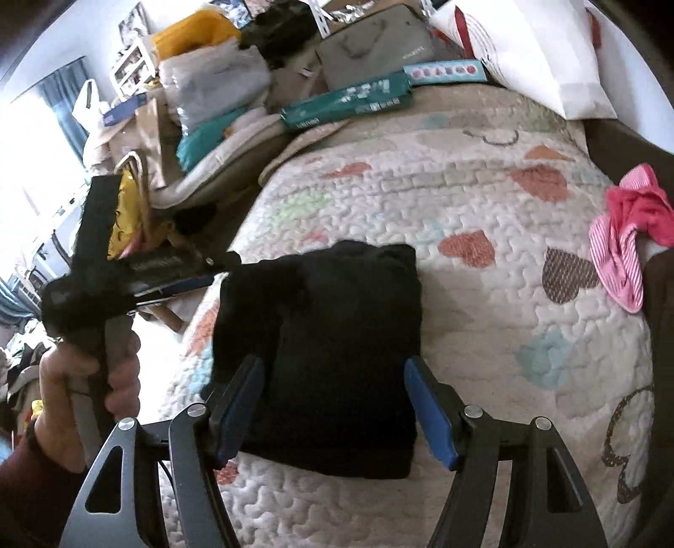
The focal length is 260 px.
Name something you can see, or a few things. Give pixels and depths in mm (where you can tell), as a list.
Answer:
- long teal box [346,103]: 479 mm
- quilt [485,295]: 212 mm
- folded pants [324,337]
- pink striped garment [628,240]
- white pillow [535,55]

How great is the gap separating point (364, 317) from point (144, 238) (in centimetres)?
87.6

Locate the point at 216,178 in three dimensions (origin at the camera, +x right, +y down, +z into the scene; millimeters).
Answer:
(-314, -301, 604)

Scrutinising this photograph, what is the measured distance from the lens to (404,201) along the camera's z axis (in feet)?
1.079

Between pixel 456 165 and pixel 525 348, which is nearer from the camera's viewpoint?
pixel 525 348

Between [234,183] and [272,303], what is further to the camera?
[234,183]

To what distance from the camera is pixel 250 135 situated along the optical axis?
0.540m

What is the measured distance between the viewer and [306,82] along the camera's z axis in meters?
0.689

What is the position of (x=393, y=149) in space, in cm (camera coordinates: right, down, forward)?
(11.1, -26.0, 42.1)

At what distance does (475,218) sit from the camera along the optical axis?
0.271 metres

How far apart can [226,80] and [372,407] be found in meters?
0.960

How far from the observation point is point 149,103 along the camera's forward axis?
53.7cm

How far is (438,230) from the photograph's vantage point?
0.280m

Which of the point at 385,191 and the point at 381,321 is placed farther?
the point at 385,191

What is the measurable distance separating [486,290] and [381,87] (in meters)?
0.531

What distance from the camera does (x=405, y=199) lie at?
1.089 feet

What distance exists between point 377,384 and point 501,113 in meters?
0.607

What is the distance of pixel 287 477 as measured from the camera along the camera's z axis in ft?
0.526
